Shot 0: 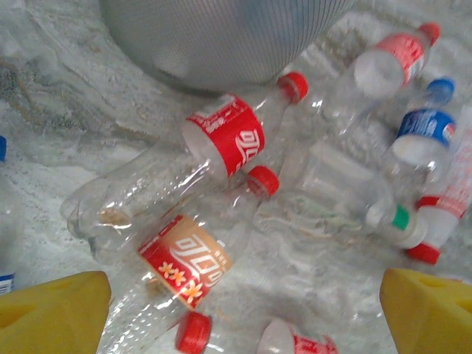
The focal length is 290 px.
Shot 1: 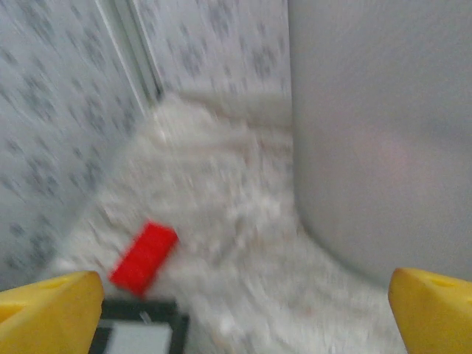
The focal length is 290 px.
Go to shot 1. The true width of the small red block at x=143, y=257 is 0.03 m.
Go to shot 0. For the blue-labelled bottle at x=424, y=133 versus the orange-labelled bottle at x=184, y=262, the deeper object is the blue-labelled bottle.
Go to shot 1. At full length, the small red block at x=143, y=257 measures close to 0.06 m.
